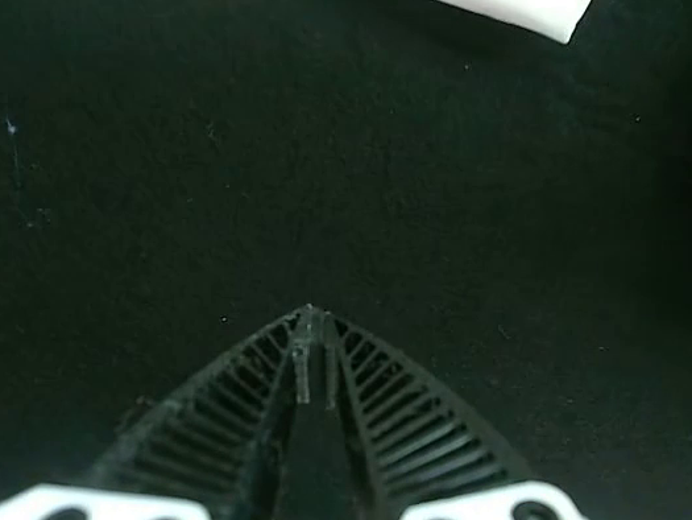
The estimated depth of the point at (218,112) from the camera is two hundred seventeen millimetres.
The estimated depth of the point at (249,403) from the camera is one hundred two millimetres.
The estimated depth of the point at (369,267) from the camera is two hundred thirty-five millimetres.
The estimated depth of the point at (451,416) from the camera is ninety-eight millimetres.
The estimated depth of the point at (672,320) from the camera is two hundred fifty millimetres.
